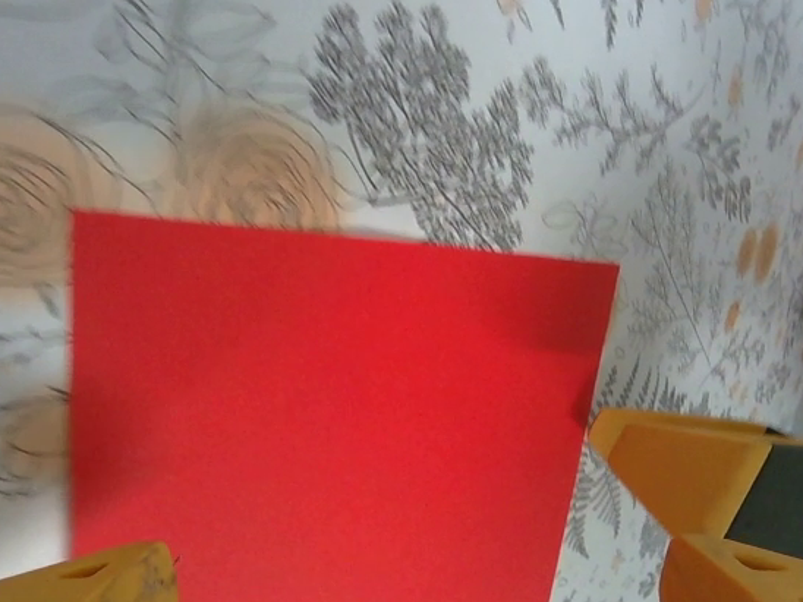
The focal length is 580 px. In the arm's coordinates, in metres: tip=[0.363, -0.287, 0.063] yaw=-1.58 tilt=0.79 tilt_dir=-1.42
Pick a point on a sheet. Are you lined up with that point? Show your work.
Sheet: at (326, 456)
Spot straight below the gripper: (252, 458)
Gap right in the picture ≈ 0.020 m
Gap up in the picture ≈ -0.007 m
Picture right, in the arm's axes = (cos(yaw), sin(yaw)) = (cos(-1.58), sin(-1.58)) = (-0.009, -1.000)
Picture up, in the arm's axes = (-sin(yaw), cos(yaw)) = (1.000, -0.009)
Move = gap right × picture right + gap up × picture up = 0.020 × (-0.009, -1.000) + (-0.007) × (1.000, -0.009) = (-0.007, -0.020) m
Target = tip + move = (0.363, -0.287) + (-0.007, -0.020) = (0.356, -0.307) m
Distance to move = √((-0.007)² + (-0.020)²) = 0.021 m
Lined up (within 0.02 m)? 0.021 ≥ 0.02, so no
